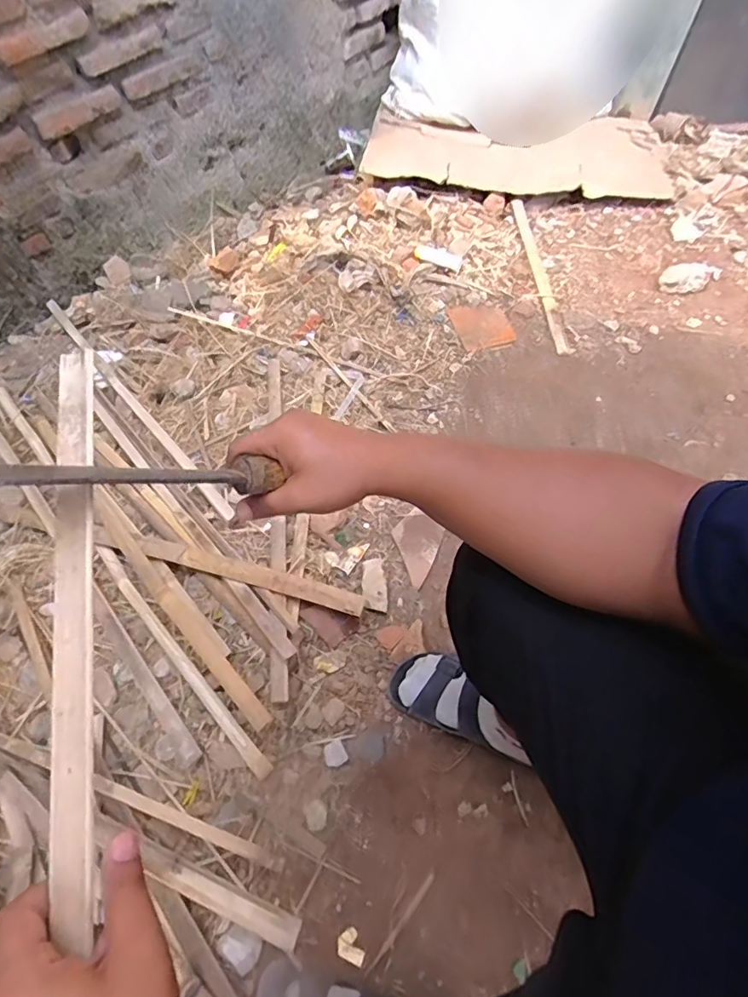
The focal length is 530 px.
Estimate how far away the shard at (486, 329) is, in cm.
127.9
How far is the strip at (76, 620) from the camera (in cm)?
33.7
